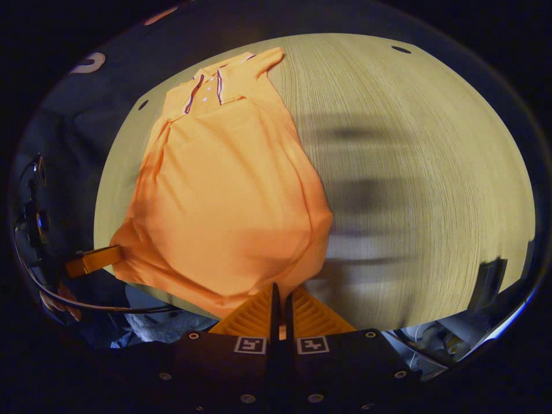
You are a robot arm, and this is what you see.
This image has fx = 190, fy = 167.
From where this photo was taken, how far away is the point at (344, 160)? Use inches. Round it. About 7 in.
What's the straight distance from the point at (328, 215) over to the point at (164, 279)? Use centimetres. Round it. About 25 cm.
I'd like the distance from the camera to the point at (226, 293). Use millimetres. About 194 mm.
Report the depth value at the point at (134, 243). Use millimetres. About 251 mm.
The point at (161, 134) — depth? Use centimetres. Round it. About 29 cm.
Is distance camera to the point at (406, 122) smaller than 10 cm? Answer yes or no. No.
